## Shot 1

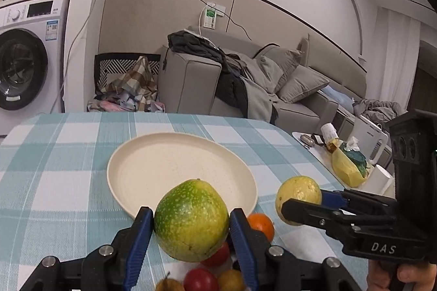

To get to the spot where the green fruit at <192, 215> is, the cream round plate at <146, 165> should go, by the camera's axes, 2 inches to the right, 1 inch down and 7 inches back.
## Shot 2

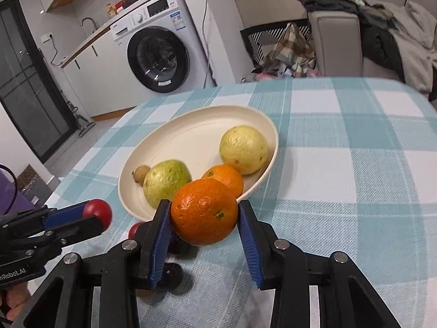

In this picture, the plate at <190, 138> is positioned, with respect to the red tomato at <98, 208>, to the right.
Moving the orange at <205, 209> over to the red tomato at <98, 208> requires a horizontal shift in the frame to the left.
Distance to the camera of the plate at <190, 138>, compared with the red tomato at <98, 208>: farther.
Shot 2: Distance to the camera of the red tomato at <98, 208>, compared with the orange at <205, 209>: farther.
